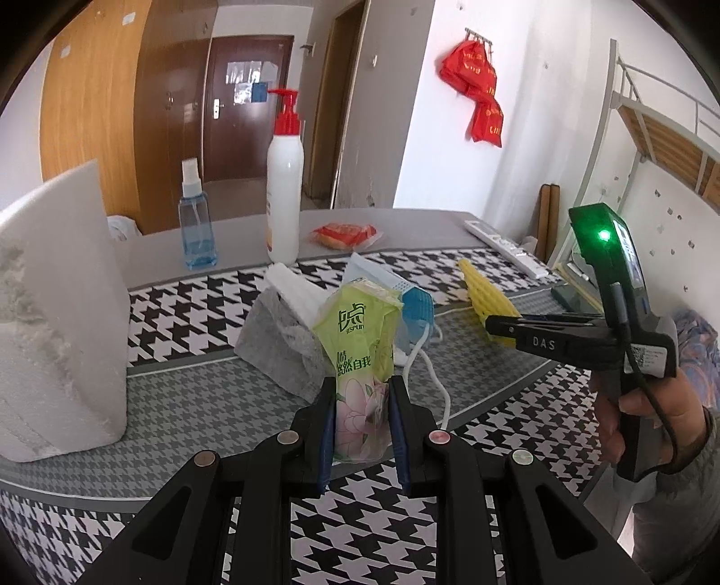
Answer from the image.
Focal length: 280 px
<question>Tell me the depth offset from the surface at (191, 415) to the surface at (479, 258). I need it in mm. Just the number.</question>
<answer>257</answer>
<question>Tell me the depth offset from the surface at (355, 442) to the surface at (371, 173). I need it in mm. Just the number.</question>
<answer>1412</answer>
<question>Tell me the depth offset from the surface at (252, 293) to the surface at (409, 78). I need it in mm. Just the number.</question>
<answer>714</answer>
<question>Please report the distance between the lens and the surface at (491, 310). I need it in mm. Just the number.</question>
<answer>257</answer>
